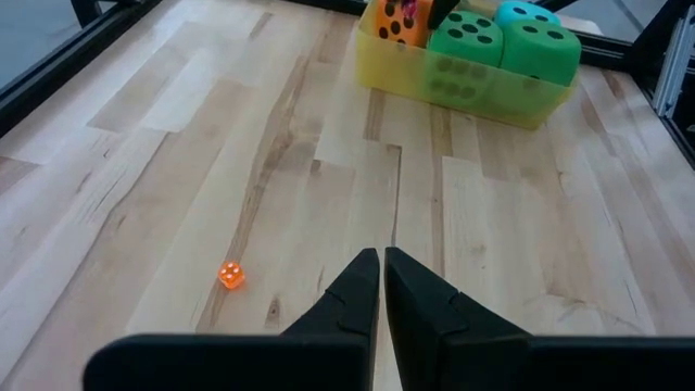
pixel (x=201, y=139) depth beyond pixel (x=22, y=250): 3.6 in.
pixel (x=83, y=85) depth beyond pixel (x=571, y=284): 2.6 in.
pixel (x=431, y=98) depth beyond pixel (x=288, y=229): 5.3 in.
